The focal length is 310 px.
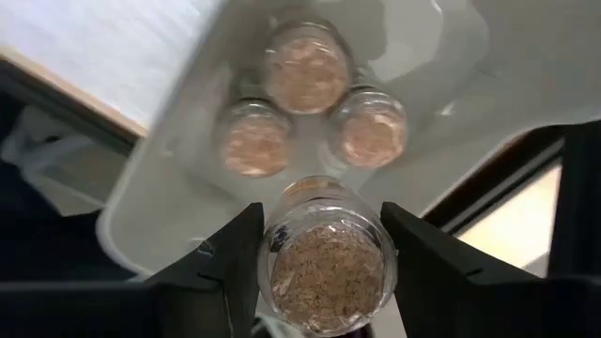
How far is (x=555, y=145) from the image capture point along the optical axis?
0.196m

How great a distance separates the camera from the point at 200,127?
0.622ft

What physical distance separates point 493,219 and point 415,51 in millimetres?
148

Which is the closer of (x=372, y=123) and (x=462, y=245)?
(x=462, y=245)

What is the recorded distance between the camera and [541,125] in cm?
13.3

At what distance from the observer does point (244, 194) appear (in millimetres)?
218

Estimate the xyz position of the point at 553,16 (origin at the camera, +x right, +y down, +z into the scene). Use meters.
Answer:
(0.109, -0.065, 0.129)

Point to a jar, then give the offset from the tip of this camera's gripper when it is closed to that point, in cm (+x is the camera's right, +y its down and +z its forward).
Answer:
(328, 255), offset (-0.3, 0.4, -3.0)

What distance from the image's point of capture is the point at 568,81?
12.0 cm

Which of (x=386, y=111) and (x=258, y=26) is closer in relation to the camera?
(x=386, y=111)

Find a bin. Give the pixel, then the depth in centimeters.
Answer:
(150, 196), 15.6 centimeters

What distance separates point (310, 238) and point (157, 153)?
12.6 cm

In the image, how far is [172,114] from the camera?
18.8 cm

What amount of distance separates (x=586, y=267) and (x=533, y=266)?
0.196 meters

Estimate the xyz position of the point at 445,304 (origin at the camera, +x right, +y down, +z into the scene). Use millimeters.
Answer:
(33, 31, 68)

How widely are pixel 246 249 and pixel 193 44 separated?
139 millimetres

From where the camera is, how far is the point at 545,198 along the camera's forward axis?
0.731 feet

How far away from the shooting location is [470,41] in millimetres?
170

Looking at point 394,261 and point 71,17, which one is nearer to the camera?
point 394,261
